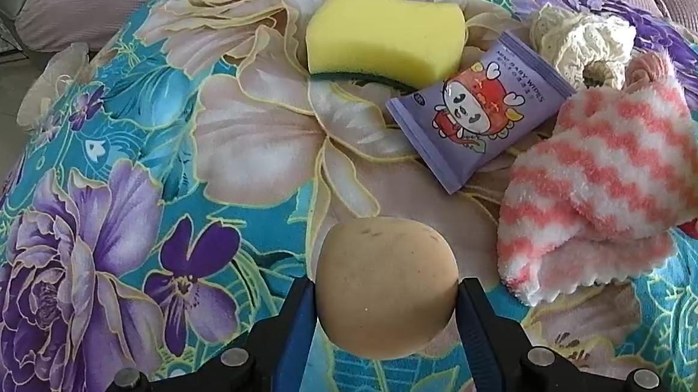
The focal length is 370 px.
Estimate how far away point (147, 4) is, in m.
0.319
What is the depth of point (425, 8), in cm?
22.3
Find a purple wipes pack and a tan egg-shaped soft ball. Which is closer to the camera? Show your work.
Purple wipes pack: pixel (481, 105), depth ≈ 19.0 cm
Tan egg-shaped soft ball: pixel (385, 288), depth ≈ 10.9 cm
Depths: 10.9 < 19.0
Closer to the camera: tan egg-shaped soft ball
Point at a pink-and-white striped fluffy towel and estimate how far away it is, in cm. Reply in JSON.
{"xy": [596, 195], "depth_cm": 14.0}
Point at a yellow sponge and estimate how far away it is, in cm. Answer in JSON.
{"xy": [385, 39], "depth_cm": 20.7}
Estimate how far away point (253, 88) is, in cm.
22.9
